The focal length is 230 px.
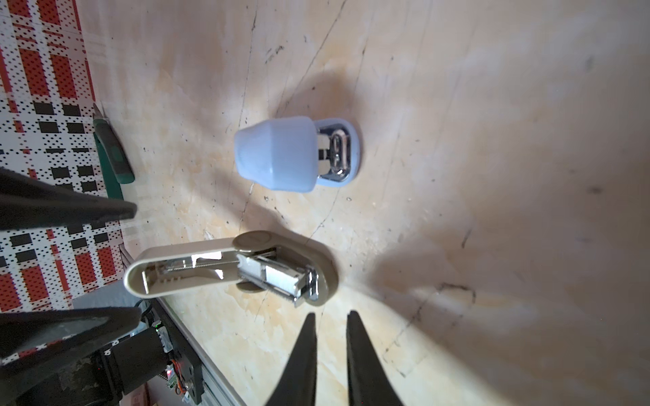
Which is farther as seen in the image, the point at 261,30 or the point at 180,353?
the point at 180,353

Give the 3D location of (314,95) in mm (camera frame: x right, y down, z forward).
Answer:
(-7, -46, 109)

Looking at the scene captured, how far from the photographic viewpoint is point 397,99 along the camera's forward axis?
0.278ft

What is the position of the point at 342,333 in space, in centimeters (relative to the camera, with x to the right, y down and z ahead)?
(0.7, 7.0, 12.6)

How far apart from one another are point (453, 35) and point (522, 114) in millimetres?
31

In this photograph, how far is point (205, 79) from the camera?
0.167 metres

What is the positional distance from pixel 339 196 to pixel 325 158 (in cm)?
2.3

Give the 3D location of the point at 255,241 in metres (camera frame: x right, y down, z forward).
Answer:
(-0.044, 0.024, 0.137)

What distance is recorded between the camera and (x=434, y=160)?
81 mm

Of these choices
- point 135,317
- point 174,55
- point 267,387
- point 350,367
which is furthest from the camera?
point 174,55

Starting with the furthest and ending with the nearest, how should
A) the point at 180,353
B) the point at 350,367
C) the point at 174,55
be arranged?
the point at 180,353 > the point at 174,55 > the point at 350,367

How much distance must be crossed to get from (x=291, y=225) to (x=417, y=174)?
79 millimetres

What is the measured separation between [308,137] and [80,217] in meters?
0.120

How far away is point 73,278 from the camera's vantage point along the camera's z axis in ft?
1.611

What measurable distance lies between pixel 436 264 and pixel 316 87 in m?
0.088

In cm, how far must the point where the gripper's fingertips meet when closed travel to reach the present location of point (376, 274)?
3.1

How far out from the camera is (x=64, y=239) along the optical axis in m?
0.471

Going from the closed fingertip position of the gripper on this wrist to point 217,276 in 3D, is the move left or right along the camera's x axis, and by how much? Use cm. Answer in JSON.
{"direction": "left", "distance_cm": 6.6}

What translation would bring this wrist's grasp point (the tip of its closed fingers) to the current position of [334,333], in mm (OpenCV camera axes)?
(4, 22, 36)

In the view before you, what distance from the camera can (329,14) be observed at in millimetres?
96

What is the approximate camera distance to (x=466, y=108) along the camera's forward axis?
0.237ft

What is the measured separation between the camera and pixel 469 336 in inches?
3.33

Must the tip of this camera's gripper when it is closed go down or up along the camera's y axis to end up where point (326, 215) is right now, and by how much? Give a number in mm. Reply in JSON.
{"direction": "up", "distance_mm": 43}

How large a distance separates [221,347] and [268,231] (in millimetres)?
177

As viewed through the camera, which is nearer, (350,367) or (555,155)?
(555,155)

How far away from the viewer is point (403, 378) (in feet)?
0.348

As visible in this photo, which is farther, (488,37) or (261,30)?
(261,30)
